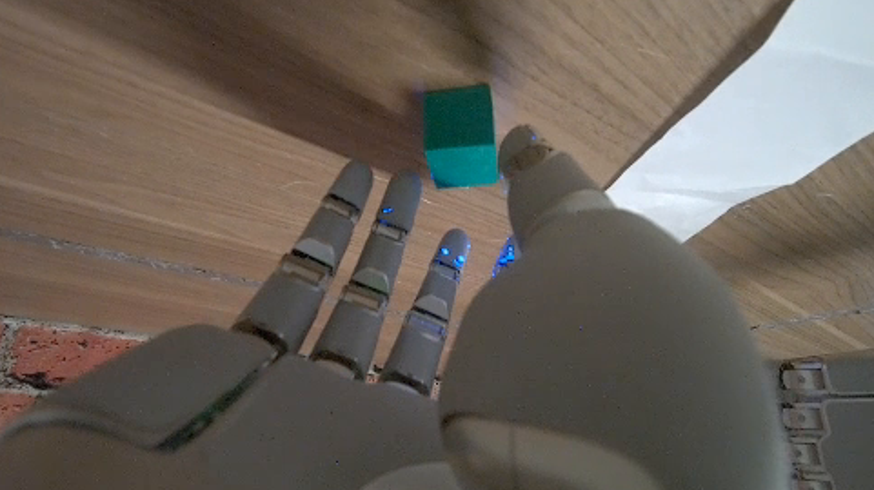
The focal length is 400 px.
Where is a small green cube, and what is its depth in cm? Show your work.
Pixel: (460, 135)
Edge pixels: (424, 141), (495, 134)
Span in pixels = √((495 − 424)² + (141 − 134)²) = 71 px
Real span ≈ 2.6 cm
Depth = focal length × real span ÷ span in pixels = 400 × 2.6 ÷ 71 = 14.6 cm
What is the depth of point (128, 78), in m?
0.149
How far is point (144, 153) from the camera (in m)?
0.188
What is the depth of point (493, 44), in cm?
13.6
